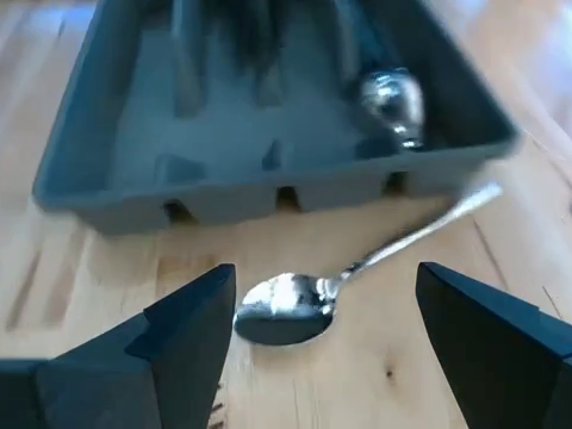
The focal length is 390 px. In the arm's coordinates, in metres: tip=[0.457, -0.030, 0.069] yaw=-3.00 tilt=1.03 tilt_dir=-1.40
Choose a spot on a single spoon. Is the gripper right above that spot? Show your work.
Single spoon: at (306, 303)
Spot straight below the gripper: (327, 370)
Offset right in the image: about -0.008 m
Offset up in the image: about 0.026 m
Image right, in the arm's axes = (cos(yaw), sin(yaw)) = (cos(-3.00), sin(-3.00)) = (-0.990, -0.141)
Image up, in the arm's axes = (-sin(yaw), cos(yaw)) = (0.141, -0.990)
Move = offset right * image right + offset up * image up = -0.008 * (-0.990, -0.141) + 0.026 * (0.141, -0.990) = (0.012, -0.025) m
New position = tip + move = (0.457, -0.030) + (0.012, -0.025) = (0.469, -0.055) m
Length of the move = sqrt(0.012^2 + (-0.025)^2) = 0.028 m
Lined up (within 0.02 m)? 0.028 >= 0.02, so no
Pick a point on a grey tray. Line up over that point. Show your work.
Grey tray: at (128, 196)
Spot straight below the gripper: (327, 370)
Offset right in the image: about -0.091 m
Offset up in the image: about 0.065 m
Image right, in the arm's axes = (cos(yaw), sin(yaw)) = (cos(-3.00), sin(-3.00)) = (-0.990, -0.141)
Image up, in the arm's axes = (-sin(yaw), cos(yaw)) = (0.141, -0.990)
Move = offset right * image right + offset up * image up = -0.091 * (-0.990, -0.141) + 0.065 * (0.141, -0.990) = (0.099, -0.052) m
New position = tip + move = (0.457, -0.030) + (0.099, -0.052) = (0.556, -0.082) m
Length of the move = sqrt(0.099^2 + (-0.052)^2) = 0.112 m
Lined up already (within 0.02 m)? 0.112 >= 0.02, so no
